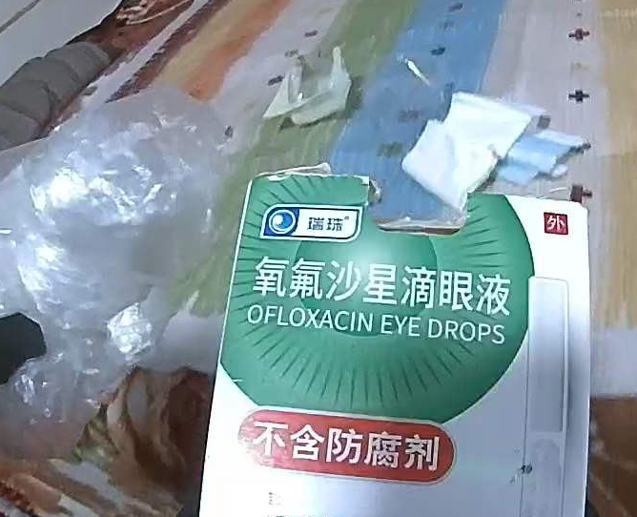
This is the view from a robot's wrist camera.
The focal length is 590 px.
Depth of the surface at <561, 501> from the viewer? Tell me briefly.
From the viewpoint of this photo, the surface at <561, 501> is 3.4 in away.
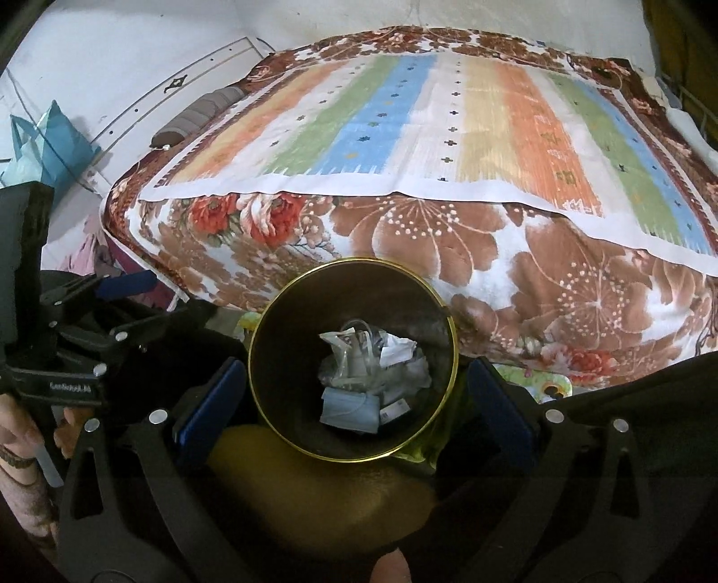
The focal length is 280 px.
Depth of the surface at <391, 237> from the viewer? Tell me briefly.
From the viewpoint of this photo, the surface at <391, 237> is 12.3 in away.
